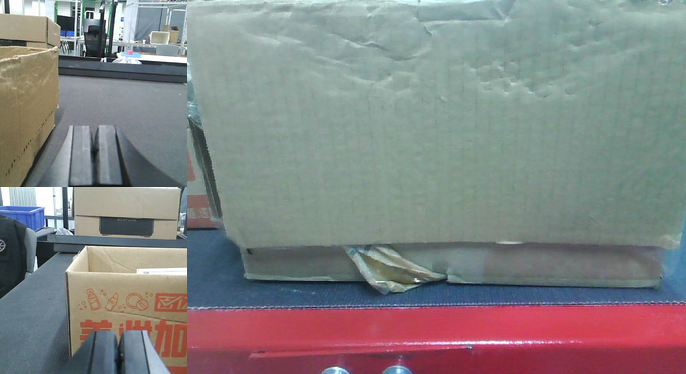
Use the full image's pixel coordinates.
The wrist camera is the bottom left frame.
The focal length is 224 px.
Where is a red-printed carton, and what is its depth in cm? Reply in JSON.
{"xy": [156, 319], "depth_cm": 27.6}
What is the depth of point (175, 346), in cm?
28.8
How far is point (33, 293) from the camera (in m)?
0.604
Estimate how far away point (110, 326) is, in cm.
28.6
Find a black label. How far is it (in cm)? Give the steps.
Pixel: (126, 227)
Edge pixels: (99, 225), (152, 228)
Apparent span = sqrt((152 - 99)^2 + (228 - 225)^2) = 53 px
Real span: about 25.7 cm
Distance = focal length * real span / apparent span = 224 * 25.7 / 53 = 108.6 cm
